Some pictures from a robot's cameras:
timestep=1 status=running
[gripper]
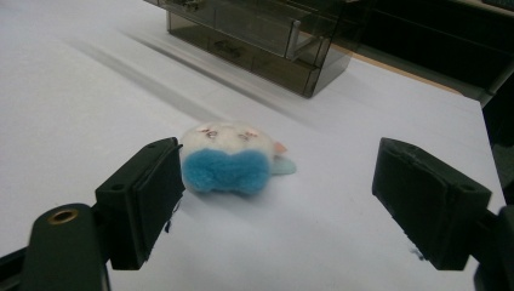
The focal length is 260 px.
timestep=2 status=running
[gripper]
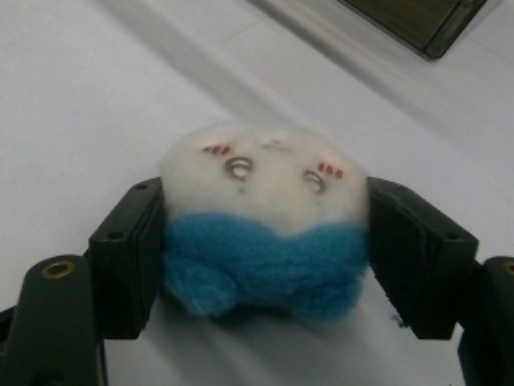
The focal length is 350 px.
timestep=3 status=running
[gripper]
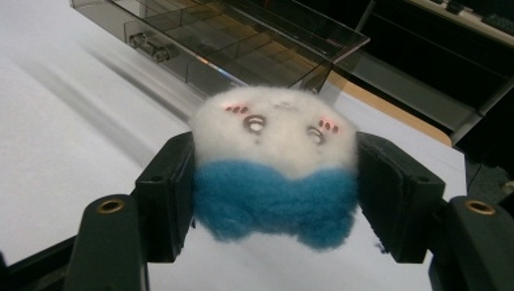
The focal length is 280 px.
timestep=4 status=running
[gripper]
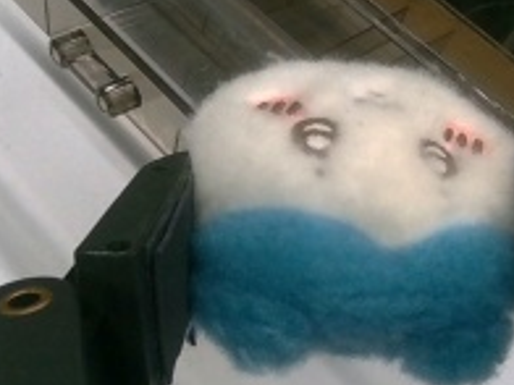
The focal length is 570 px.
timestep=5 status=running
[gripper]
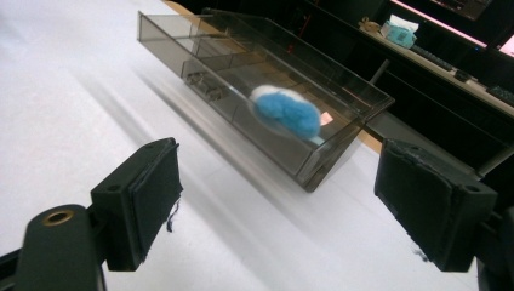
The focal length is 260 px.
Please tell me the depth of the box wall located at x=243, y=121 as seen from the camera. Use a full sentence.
The distance from the camera to the box wall located at x=243, y=121 is 8.6 inches.

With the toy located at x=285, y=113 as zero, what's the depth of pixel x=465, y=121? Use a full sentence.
Relative to the toy located at x=285, y=113, pixel x=465, y=121 is further back by 46.6 inches.

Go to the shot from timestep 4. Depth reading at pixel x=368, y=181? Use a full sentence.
Pixel x=368, y=181 has a depth from the camera of 2.9 inches.

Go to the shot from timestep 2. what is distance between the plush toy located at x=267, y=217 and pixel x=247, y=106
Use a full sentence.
The Euclidean distance from the plush toy located at x=267, y=217 to pixel x=247, y=106 measures 3.3 inches.

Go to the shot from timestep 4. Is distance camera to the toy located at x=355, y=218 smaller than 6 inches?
yes

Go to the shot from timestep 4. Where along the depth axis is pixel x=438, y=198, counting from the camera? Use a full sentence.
By my estimate, pixel x=438, y=198 is 3.0 inches from the camera.

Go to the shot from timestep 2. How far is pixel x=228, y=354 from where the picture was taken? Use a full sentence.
Pixel x=228, y=354 has a depth from the camera of 3.9 inches.

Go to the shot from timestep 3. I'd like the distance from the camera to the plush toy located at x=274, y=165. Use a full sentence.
The distance between the lens and the plush toy located at x=274, y=165 is 2.9 inches.

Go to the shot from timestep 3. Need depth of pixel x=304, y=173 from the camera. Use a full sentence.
Pixel x=304, y=173 is at a depth of 2.9 inches.

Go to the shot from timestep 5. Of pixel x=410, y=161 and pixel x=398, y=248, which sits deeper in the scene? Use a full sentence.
Of the pair pixel x=410, y=161 and pixel x=398, y=248, the one farther out is pixel x=398, y=248.

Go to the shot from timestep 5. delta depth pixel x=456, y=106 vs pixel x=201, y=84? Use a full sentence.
Along the depth axis, pixel x=456, y=106 lies beyond pixel x=201, y=84 by 45.2 inches.

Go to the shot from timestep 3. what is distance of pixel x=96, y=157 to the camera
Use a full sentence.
The estimated depth of pixel x=96, y=157 from the camera is 8.9 inches.

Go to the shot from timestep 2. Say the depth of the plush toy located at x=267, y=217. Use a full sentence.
The plush toy located at x=267, y=217 sits 3.1 inches from the camera.

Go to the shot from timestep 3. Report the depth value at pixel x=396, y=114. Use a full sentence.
The camera is separated from pixel x=396, y=114 by 19.0 inches.

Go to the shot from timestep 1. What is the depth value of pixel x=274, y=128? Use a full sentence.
Looking through the camera, pixel x=274, y=128 is about 9.7 inches away.

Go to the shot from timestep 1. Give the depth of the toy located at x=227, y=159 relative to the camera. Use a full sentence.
Looking through the camera, the toy located at x=227, y=159 is about 6.3 inches away.

